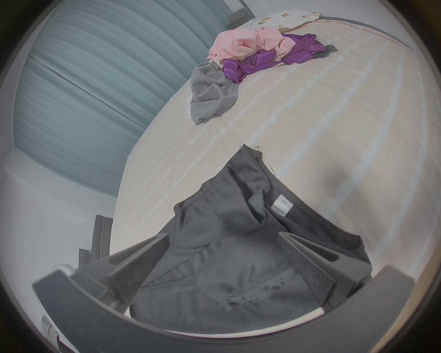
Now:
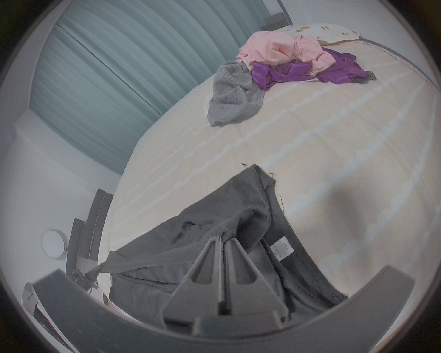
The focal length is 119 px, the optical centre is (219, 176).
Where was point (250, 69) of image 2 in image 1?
[221, 66]
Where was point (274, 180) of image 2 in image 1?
[260, 152]
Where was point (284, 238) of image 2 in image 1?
[281, 196]
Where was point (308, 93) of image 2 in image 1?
[276, 76]
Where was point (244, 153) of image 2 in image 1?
[230, 138]
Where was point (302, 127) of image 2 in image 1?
[275, 105]
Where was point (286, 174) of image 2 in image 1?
[269, 145]
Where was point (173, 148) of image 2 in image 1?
[164, 153]
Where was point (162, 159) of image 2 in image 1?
[156, 166]
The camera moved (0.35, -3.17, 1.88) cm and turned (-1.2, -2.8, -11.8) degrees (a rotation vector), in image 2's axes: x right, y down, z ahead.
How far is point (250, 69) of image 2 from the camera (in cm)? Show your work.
Same point in image 1: (221, 66)
Lens distortion: too large to triangulate
Estimated depth ~ 24.8 cm
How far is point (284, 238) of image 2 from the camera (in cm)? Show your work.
Same point in image 1: (281, 196)
Lens distortion: too large to triangulate
Estimated depth ~ 11.4 cm
